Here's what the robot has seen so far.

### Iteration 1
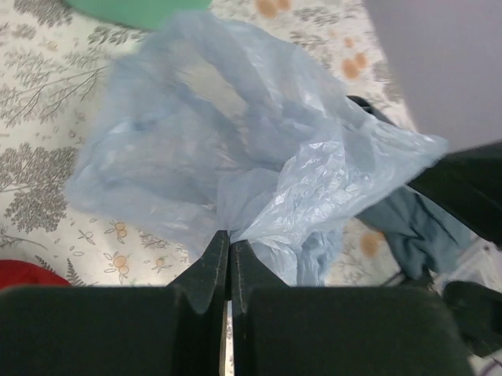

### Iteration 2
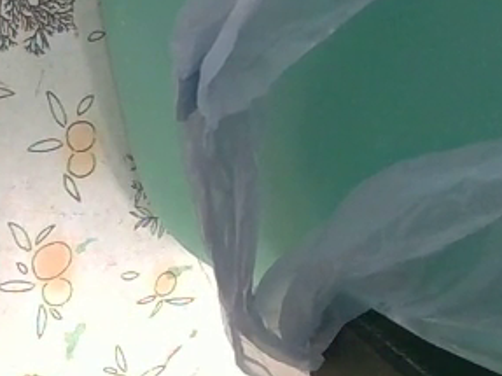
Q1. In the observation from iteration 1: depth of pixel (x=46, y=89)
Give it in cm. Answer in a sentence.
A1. Its depth is about 33.9 centimeters.

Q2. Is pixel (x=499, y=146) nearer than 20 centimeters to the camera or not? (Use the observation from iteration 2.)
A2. yep

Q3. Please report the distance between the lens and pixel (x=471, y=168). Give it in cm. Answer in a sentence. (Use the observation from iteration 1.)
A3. It's about 24.1 centimeters away.

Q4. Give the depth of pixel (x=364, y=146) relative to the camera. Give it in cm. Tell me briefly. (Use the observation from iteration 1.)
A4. Somewhere near 20.8 centimeters.

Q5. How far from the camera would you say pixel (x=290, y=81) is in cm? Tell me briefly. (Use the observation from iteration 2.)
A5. About 13.9 centimeters.

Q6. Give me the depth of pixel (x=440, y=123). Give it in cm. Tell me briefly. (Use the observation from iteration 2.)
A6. Maybe 13.4 centimeters.

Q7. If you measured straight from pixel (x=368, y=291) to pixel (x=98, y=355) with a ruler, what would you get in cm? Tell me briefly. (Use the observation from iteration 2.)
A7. approx 11.8 centimeters

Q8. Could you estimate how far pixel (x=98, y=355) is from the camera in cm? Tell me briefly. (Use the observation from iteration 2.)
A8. About 22.8 centimeters.

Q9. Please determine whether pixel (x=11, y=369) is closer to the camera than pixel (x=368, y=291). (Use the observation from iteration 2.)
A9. nope

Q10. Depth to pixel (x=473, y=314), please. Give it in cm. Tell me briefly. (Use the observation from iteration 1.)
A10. Close to 41.0 centimeters.

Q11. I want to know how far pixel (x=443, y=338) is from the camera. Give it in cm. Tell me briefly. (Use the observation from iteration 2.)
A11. About 13.9 centimeters from the camera.

